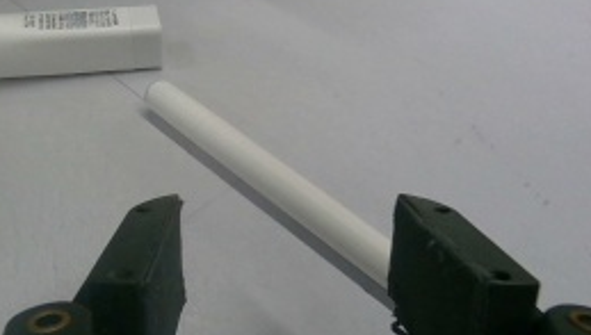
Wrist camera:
> From where the camera sits, does the spot at [535, 165] lie nearer than the spot at [318, 206]? True or false?
false
> Where along the depth axis is the thin white stick at [270, 176], counting from the camera?
0.165 metres
> Kindly provide the distance between the printed label at [76, 21] and the thin white stick at [270, 176].
0.099 metres
> Of the two, the spot at [528, 208] and the spot at [482, 99], which one is farther back?
the spot at [482, 99]
> I need to know: is the spot at [389, 151] over 0.13 metres from the camera? True or false?
true
